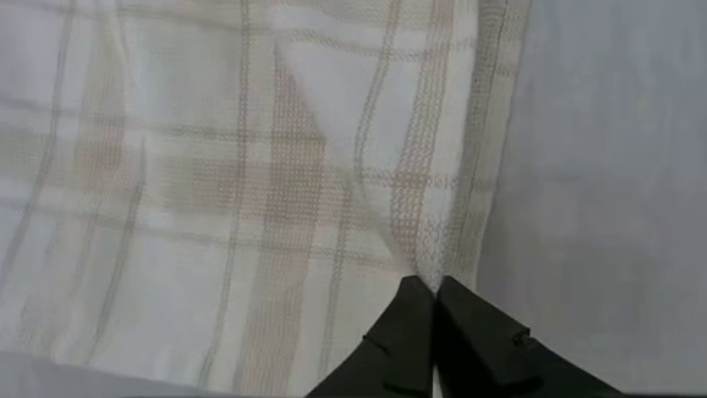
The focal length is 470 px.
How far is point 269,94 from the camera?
0.17m

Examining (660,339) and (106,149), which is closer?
(660,339)

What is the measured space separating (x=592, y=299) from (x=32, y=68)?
0.23 m

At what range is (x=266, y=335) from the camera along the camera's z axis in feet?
0.56

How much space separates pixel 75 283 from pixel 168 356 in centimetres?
4.8

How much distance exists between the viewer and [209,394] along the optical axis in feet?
0.57

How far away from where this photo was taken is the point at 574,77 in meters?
0.15

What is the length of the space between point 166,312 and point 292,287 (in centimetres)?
5.0

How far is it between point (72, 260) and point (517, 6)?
19.1 cm

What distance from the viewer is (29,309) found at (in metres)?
0.19

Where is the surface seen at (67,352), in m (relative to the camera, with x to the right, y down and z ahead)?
(-0.112, 0.060, 0.186)

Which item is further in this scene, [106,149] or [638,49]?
[106,149]

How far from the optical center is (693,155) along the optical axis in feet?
0.47

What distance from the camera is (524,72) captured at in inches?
6.09

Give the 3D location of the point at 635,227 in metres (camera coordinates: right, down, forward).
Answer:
(0.092, 0.009, 0.145)

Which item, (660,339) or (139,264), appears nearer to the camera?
(660,339)

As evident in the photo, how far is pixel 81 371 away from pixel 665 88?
0.24 m

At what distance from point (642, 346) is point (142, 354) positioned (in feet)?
0.59

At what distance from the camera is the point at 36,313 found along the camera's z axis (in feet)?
0.63

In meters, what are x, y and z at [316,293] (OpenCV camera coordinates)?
(-0.013, 0.034, 0.167)

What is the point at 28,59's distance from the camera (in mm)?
194
